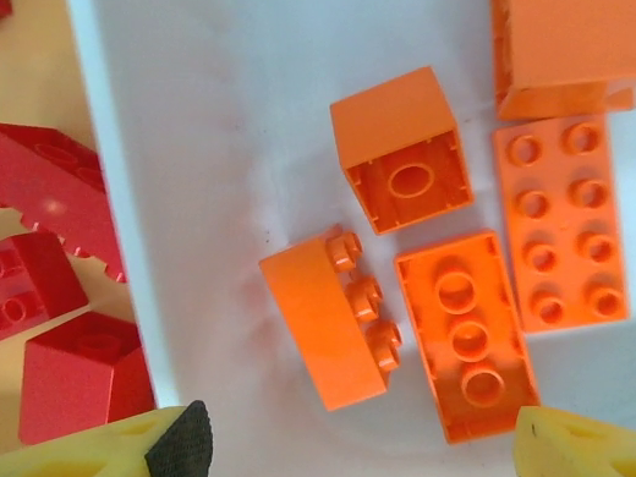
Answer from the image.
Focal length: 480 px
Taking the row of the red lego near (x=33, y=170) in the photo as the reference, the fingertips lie below it.
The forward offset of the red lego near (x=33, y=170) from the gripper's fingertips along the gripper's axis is 7 centimeters.
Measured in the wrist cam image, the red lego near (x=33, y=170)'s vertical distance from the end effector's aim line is 3 centimeters up.
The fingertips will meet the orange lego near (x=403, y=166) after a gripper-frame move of 1 centimeter to the right, 4 centimeters up and 6 centimeters forward.
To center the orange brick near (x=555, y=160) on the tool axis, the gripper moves 6 centimeters to the right and 4 centimeters up.
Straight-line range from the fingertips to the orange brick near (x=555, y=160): 9 centimeters.
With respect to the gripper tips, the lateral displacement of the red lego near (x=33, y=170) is 10 centimeters to the left.
